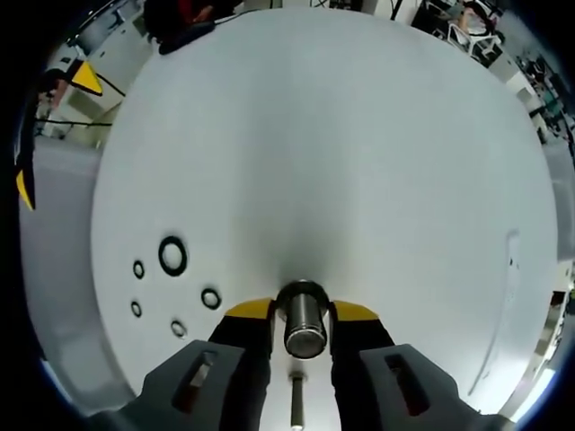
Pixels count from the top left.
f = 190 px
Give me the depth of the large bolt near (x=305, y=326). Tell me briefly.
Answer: The camera is 7.2 cm from the large bolt near (x=305, y=326).
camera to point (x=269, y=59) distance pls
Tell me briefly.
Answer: 16.0 cm or so.
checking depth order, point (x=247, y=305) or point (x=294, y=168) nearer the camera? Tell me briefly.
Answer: Point (x=247, y=305) is closest.
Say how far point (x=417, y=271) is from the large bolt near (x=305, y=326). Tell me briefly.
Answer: About 11.4 cm, straight-line.
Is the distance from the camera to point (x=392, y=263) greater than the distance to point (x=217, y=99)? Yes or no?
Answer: No.
